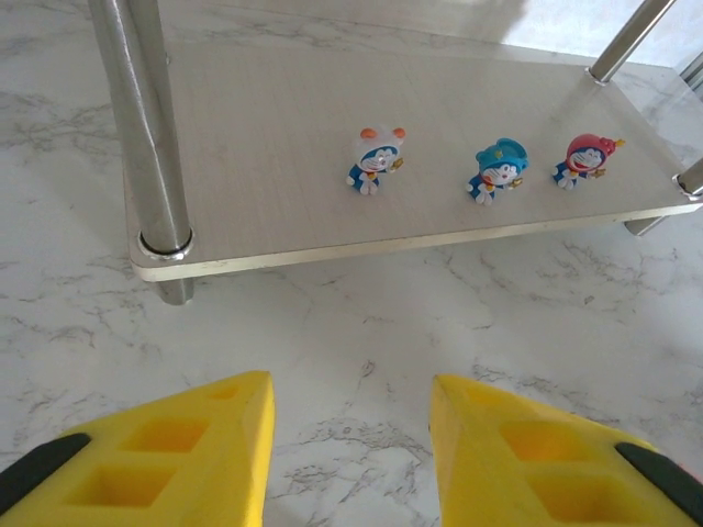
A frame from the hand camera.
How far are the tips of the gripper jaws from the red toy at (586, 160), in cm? Roughly 31.9 cm.
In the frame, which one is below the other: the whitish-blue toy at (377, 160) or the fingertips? The fingertips.
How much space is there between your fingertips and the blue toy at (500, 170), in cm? Roughly 24.1 cm.
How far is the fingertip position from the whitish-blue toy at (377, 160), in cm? Roughly 19.9 cm.
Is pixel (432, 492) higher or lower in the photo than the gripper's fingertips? Lower.
